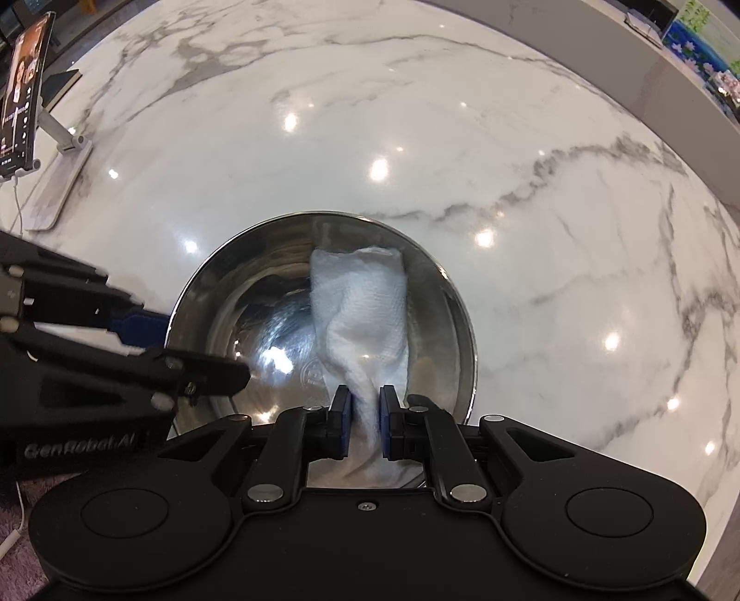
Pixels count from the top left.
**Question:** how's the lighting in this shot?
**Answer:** it's lit well enough to see clearly, with bright spots from overhead lights reflecting off the glossy surfaces.

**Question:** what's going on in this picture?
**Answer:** a black gripper is pinching a white cloth in a shiny metal bowl on a white marble-look surface, with another black gripper reaching in from the left.

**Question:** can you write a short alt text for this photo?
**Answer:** black gripper holding a white cloth over a metal bowl on a marble-patterned counter.

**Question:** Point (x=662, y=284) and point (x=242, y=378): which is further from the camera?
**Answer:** point (x=662, y=284)

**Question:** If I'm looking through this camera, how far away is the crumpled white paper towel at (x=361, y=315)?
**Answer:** ~14.0cm

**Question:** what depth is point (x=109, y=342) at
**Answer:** ~19.3cm

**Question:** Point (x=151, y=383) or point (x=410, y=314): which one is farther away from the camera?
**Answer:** point (x=410, y=314)

